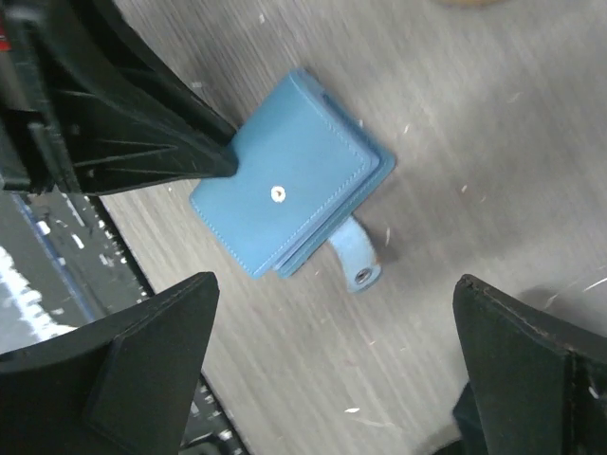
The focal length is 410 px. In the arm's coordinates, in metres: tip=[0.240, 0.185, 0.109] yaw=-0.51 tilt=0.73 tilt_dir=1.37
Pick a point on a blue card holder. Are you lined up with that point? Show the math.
Blue card holder: at (316, 165)
Going straight down, the gripper lands at: (377, 233)
Gap right in the image ≈ -0.029 m
Gap up in the image ≈ 0.040 m
Image right, in the arm's axes = (cos(yaw), sin(yaw)) = (cos(-0.51), sin(-0.51)) = (0.873, -0.488)
Image up, in the arm's axes = (-sin(yaw), cos(yaw)) = (0.488, 0.873)
Move = gap right × image right + gap up × image up = -0.029 × (0.873, -0.488) + 0.040 × (0.488, 0.873) = (-0.006, 0.049) m
Goal = tip + move = (0.240, 0.185) + (-0.006, 0.049) = (0.234, 0.234) m
Distance to move = √((-0.006)² + 0.049²) = 0.049 m
Lined up (within 0.02 m)? 0.049 ≥ 0.02, so no
